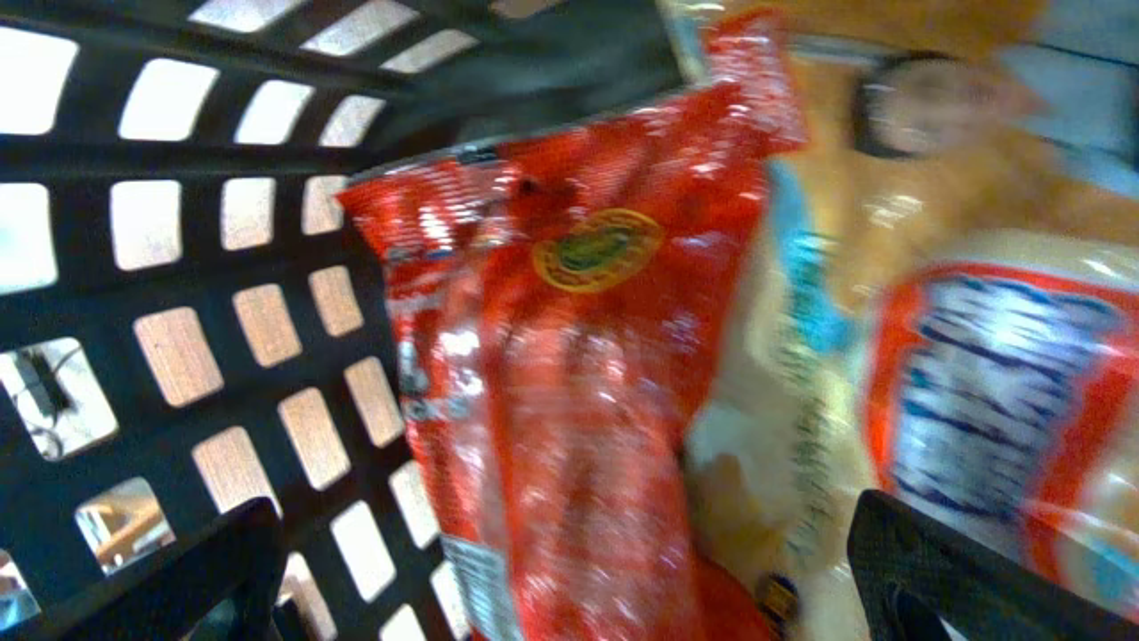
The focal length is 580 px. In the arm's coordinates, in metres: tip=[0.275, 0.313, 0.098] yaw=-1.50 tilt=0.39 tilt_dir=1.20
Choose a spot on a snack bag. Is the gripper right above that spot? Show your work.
Snack bag: at (559, 250)
Spot straight below the gripper: (614, 445)
Gap right in the image ≈ -0.020 m
Gap up in the image ≈ 0.037 m
Image right, in the arm's axes = (cos(yaw), sin(yaw)) = (cos(-1.50), sin(-1.50)) = (0.071, -0.997)
Image up, in the arm's axes = (-sin(yaw), cos(yaw)) = (0.997, 0.071)
Move = gap right · image right + gap up · image up = -0.020 · (0.071, -0.997) + 0.037 · (0.997, 0.071) = (0.035, 0.023) m
Target = tip + move = (0.275, 0.313) + (0.035, 0.023) = (0.310, 0.336) m
Distance to move = √(0.035² + 0.023²) = 0.042 m
Lined up (within 0.02 m)? 0.042 ≥ 0.02, so no
